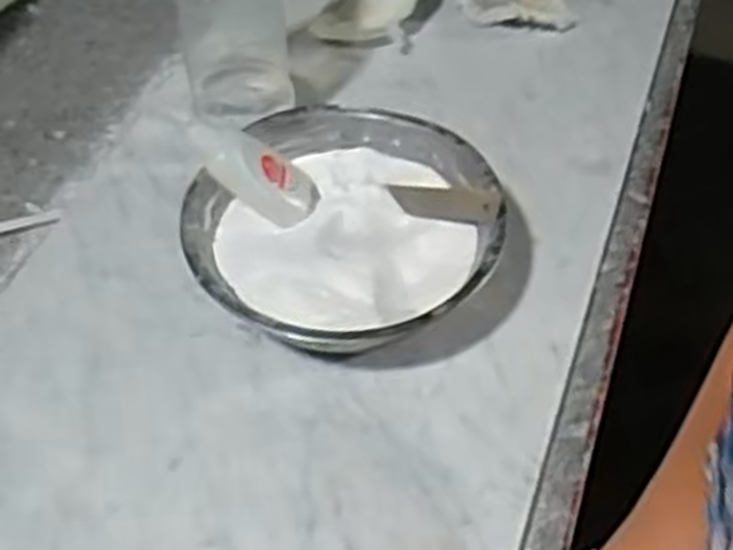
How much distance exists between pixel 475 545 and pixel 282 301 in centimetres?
14.5

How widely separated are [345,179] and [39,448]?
222 millimetres

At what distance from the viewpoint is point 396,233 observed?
0.555 metres

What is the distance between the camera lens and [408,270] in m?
0.534

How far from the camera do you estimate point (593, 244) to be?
58.6cm

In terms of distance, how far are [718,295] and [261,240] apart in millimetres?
1386

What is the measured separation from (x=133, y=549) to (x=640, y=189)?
0.362 metres

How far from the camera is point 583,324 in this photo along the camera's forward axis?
1.807ft

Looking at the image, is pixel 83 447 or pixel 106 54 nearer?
pixel 83 447

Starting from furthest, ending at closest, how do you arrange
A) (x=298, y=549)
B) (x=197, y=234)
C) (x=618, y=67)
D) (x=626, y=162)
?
(x=618, y=67)
(x=626, y=162)
(x=197, y=234)
(x=298, y=549)

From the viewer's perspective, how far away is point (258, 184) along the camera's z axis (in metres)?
0.551

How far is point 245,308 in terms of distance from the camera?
48.9 centimetres

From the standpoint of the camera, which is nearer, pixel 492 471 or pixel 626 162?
pixel 492 471

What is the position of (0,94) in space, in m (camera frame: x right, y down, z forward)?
(-0.260, -0.128, 0.706)

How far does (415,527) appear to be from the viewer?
0.467 metres

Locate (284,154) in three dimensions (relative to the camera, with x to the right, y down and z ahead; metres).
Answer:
(-0.048, -0.070, 0.586)

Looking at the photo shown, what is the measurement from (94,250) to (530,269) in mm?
249

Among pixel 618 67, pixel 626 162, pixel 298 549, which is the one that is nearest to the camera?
pixel 298 549

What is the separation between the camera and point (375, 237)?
55.3 centimetres

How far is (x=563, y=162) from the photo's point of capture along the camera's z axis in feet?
2.058

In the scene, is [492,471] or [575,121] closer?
[492,471]

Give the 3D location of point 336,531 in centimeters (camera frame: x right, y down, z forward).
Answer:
(-1.4, 11.6, 46.6)

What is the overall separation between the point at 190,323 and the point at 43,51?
1.005 ft
